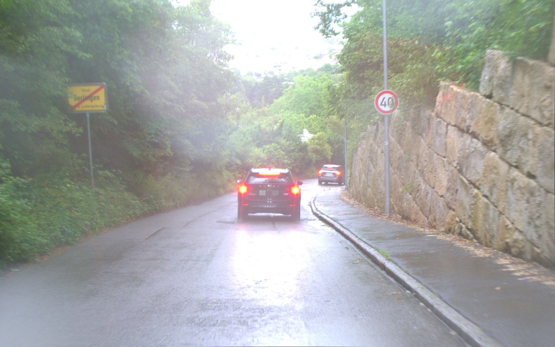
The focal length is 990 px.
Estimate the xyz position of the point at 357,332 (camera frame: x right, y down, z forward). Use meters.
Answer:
(0.72, 1.42, 8.72)

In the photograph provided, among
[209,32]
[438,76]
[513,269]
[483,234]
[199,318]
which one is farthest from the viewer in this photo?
[209,32]

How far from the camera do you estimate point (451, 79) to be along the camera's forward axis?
2052cm

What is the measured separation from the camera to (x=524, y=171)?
517 inches

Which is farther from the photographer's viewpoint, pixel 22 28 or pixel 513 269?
pixel 22 28

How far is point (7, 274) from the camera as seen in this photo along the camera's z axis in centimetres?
1252

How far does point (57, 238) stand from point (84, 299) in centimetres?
588

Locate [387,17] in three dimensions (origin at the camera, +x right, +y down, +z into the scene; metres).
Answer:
(4.98, -6.76, 44.19)

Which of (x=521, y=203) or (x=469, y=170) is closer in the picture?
(x=521, y=203)

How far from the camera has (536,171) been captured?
12.6m

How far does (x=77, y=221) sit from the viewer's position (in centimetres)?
1865

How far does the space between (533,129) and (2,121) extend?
8.50 meters

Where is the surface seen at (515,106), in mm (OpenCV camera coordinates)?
(3404, -888, 14044)

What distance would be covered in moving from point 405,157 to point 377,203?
561 cm

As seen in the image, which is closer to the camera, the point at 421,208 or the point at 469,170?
the point at 469,170

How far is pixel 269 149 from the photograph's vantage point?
77.0 metres

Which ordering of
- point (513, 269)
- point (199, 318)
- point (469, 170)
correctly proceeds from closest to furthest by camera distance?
point (199, 318) < point (513, 269) < point (469, 170)

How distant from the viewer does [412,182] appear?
23839 millimetres

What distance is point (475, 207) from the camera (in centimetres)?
1644

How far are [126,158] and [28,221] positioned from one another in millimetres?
15478

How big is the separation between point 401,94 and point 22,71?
1045 centimetres

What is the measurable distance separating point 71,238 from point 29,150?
1.69 m

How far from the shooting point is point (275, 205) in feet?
86.4
